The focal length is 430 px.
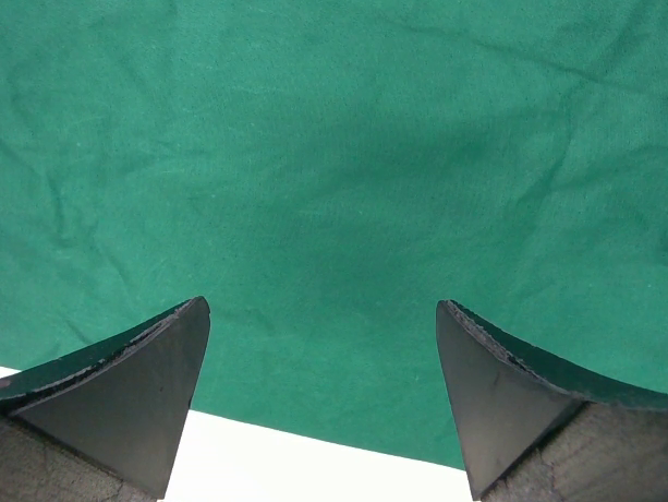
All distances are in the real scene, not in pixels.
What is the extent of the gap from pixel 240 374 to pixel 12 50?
24.6cm

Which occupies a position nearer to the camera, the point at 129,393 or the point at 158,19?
the point at 129,393

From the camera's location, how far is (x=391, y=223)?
0.28 meters

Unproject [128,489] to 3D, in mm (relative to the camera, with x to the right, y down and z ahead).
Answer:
(-45, 52, 93)

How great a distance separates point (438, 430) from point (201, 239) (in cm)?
22.6

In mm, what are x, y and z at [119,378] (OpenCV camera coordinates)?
(-45, 27, 89)

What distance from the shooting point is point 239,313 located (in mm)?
297

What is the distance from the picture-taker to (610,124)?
0.838ft

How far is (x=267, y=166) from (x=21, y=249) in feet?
0.58

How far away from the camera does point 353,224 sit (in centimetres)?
27.7

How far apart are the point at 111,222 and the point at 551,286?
11.66 inches

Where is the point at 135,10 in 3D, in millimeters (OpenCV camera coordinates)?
(-111, -135, 241)

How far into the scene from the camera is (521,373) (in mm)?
82

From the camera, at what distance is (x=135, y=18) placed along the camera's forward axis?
242mm

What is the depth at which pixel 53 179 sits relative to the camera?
0.27 metres

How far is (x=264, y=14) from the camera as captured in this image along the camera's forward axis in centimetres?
24.0

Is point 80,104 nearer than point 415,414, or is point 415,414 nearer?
point 80,104

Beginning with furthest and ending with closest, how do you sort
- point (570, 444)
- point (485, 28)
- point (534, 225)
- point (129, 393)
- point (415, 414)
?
point (415, 414) → point (534, 225) → point (485, 28) → point (129, 393) → point (570, 444)

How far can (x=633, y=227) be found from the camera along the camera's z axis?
274 mm

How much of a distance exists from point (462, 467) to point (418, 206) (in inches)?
8.52

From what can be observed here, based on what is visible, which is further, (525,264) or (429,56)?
(525,264)

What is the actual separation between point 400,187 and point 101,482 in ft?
0.73

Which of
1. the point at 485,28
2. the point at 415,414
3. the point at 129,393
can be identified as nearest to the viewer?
the point at 129,393
